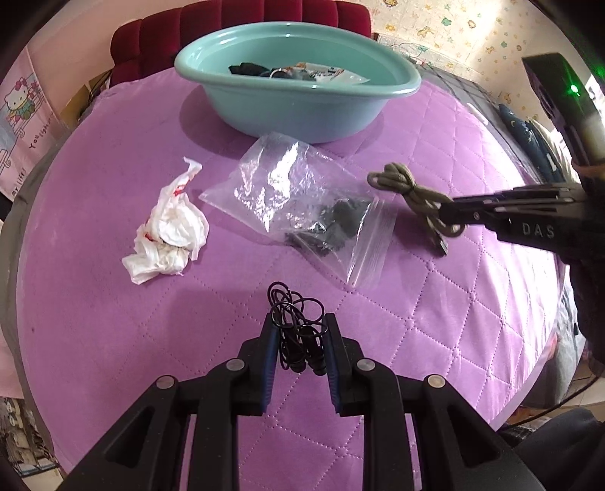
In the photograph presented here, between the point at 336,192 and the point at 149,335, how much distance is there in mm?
202

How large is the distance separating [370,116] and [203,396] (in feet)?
0.863

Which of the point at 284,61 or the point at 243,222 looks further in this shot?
the point at 284,61

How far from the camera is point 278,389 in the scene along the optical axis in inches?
5.79

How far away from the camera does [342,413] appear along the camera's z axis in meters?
0.066

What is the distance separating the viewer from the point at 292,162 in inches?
6.83

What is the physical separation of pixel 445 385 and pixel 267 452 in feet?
0.464

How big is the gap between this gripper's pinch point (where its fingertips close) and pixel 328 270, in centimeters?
6.2

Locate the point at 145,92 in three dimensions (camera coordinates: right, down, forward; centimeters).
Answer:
(-25.7, -28.5, 24.8)

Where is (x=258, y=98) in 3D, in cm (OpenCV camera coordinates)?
(-3.1, -12.8, 14.8)

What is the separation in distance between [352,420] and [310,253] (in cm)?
13.7

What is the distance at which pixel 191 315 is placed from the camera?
15.8cm

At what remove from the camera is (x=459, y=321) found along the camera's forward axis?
6.89 inches

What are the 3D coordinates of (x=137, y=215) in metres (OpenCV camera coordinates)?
(-0.150, -0.044, 0.177)

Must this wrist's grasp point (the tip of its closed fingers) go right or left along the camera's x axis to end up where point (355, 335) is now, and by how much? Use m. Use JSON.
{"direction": "right", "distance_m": 0.043}

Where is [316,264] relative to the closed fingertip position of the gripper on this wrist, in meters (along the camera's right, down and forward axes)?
(0.014, -0.033, 0.052)

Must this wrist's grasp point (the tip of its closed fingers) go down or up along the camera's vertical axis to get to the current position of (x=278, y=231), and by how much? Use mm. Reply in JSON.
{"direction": "up", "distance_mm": 59}

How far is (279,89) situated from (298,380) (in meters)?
0.203

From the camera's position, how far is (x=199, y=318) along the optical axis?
0.158m

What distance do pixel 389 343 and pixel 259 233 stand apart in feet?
0.447

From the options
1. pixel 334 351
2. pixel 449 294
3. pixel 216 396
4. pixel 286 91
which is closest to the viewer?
pixel 216 396

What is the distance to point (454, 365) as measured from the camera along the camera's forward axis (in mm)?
161

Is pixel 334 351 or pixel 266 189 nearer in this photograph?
pixel 334 351

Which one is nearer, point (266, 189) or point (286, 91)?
point (286, 91)

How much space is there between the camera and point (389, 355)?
163 millimetres

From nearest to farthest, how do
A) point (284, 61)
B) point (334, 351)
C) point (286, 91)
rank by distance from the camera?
point (334, 351) < point (286, 91) < point (284, 61)

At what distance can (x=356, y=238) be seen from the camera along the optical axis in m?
0.191
